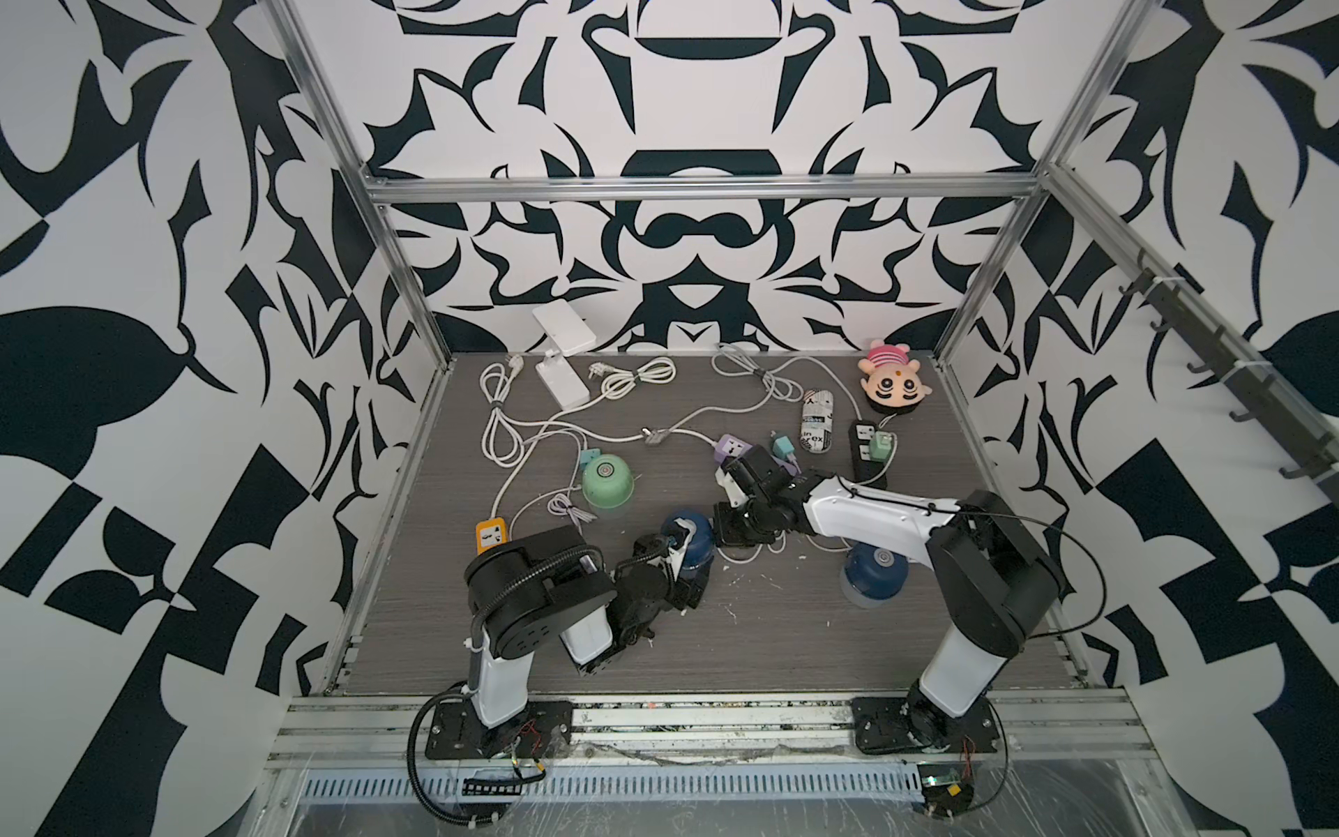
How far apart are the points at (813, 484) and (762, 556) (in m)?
0.279
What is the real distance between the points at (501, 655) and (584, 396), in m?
0.687
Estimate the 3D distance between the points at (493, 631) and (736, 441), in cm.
63.9
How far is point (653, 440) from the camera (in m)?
1.049
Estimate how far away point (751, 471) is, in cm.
73.7
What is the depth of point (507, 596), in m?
0.464
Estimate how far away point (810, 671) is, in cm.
81.0
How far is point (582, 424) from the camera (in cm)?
109.0
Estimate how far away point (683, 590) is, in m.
0.806
